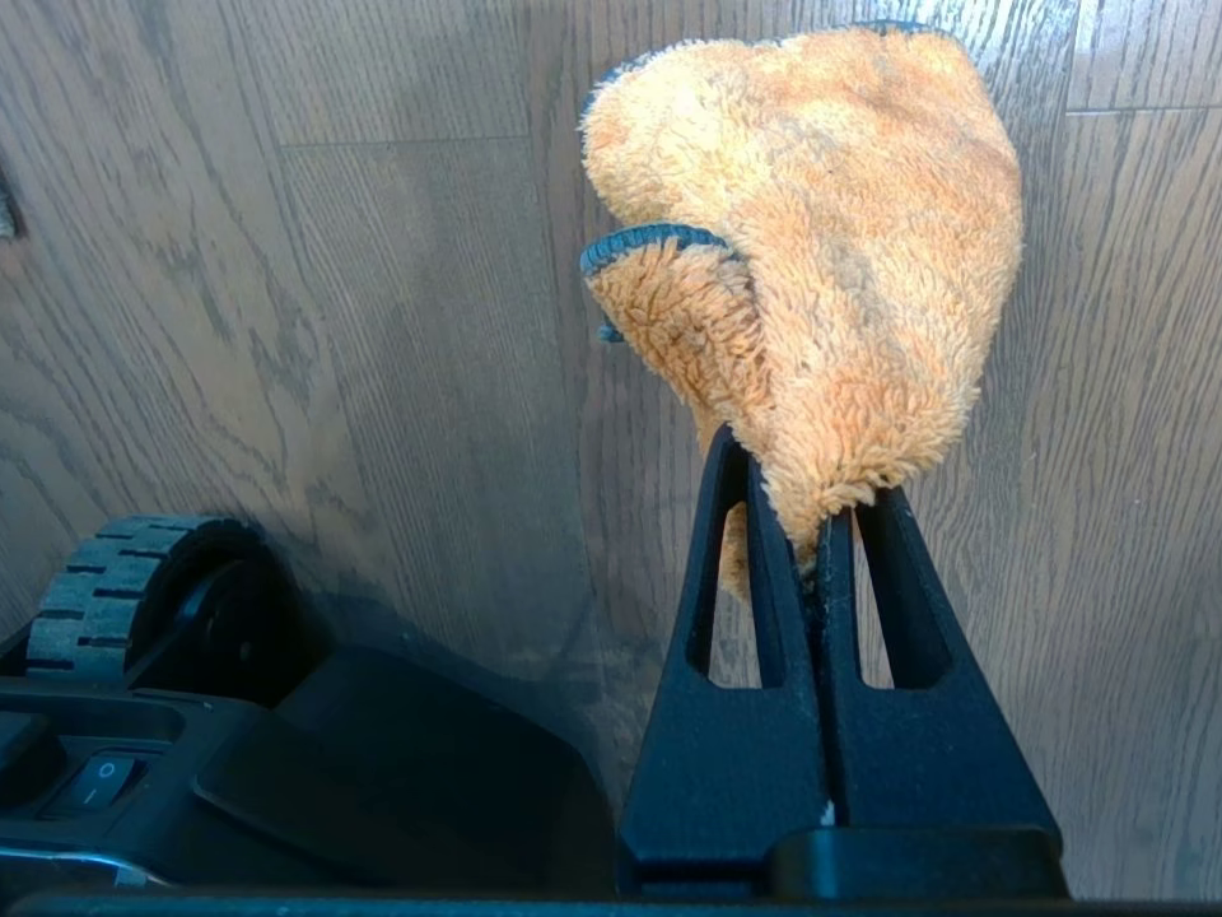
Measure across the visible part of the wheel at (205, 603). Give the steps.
True size ~ 13.8 cm
Opposite edges: (46, 591), (295, 611)
Size in the image = sqrt((295 - 46)**2 + (611 - 591)**2) = 250 px
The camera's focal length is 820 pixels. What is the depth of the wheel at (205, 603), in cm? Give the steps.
Distance = focal length * true size / size in the image = 820 * 13.8 / 250 = 45.3 cm
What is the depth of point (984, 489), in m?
0.476
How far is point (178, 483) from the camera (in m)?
0.500
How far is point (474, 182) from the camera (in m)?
0.411
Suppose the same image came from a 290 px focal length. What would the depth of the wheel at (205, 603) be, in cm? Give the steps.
Distance = focal length * true size / size in the image = 290 * 13.8 / 250 = 16.0 cm
